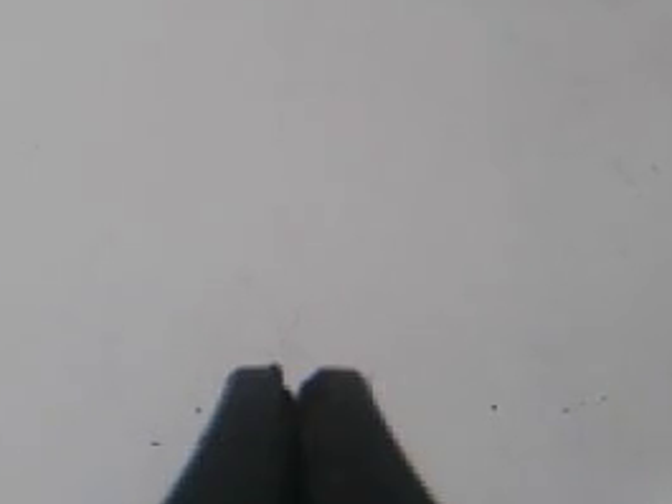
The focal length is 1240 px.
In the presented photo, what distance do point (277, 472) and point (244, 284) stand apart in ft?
0.952

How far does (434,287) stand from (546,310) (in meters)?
0.034

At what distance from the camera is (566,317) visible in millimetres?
372

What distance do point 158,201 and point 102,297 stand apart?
0.163 ft

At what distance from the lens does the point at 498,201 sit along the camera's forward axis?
415 mm

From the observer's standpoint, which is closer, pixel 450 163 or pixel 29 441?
pixel 29 441

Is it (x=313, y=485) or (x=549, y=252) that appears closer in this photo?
(x=313, y=485)

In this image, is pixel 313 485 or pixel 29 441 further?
pixel 29 441

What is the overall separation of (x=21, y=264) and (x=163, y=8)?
173 millimetres

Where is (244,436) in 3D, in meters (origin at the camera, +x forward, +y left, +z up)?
(0.101, 0.007, -0.015)

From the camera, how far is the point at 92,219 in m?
0.413

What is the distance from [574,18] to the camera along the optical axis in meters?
0.513

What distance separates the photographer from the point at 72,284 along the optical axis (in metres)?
0.387

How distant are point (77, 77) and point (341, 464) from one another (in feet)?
1.344

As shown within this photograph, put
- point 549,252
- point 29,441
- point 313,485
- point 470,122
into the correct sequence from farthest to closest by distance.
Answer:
1. point 470,122
2. point 549,252
3. point 29,441
4. point 313,485

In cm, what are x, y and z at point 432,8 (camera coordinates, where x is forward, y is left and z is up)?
(52.1, -4.1, 10.3)

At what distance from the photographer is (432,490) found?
324 mm

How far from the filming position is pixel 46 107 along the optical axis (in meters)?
0.469

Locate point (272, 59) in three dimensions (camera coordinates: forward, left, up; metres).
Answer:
(0.493, 0.025, 0.077)

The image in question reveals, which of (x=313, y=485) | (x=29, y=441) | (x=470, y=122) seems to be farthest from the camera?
(x=470, y=122)

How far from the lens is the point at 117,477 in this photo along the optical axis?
1.074 feet

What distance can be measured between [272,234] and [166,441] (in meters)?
0.091

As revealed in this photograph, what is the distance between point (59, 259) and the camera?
1.304ft
